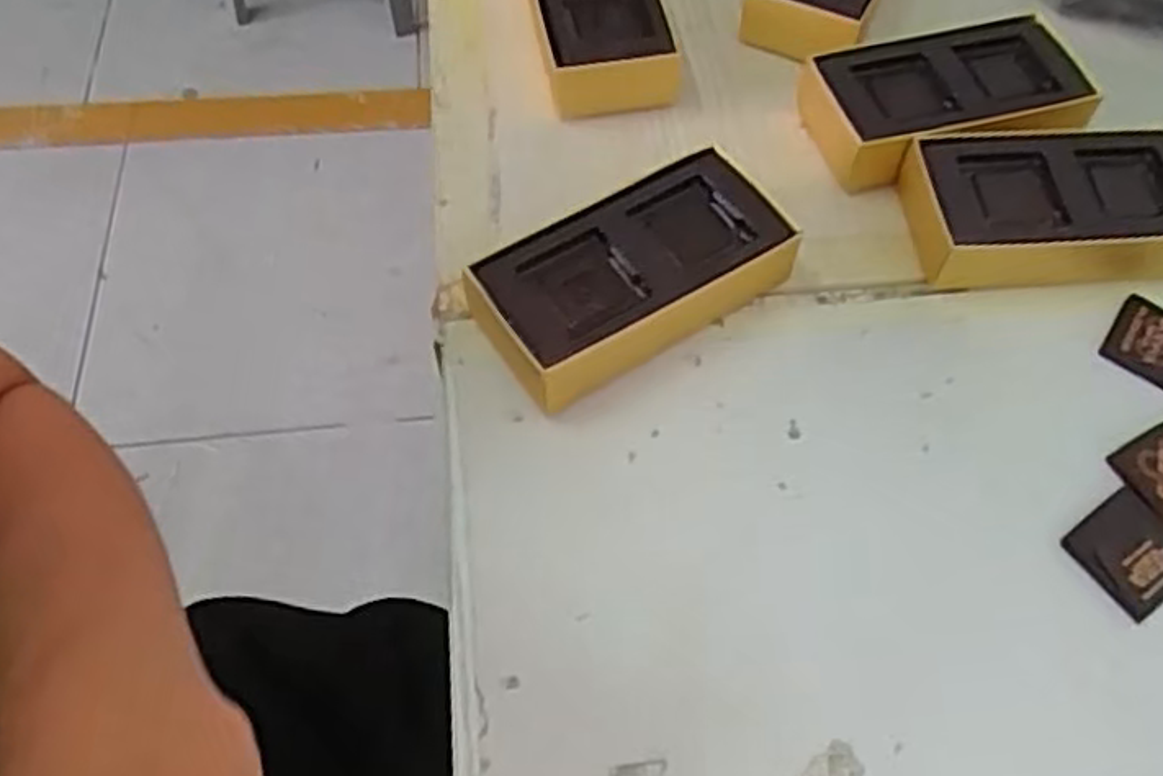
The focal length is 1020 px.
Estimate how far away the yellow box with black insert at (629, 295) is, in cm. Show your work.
Edge pixels: (497, 351), (766, 196)
Actual size ~ 11.6 cm
Apparent size = sqrt((766 - 497)**2 + (351 - 196)**2) = 310 px
Distance from the camera = focal length * actual size / apparent size = 1020 * 11.6 / 310 = 38.2 cm
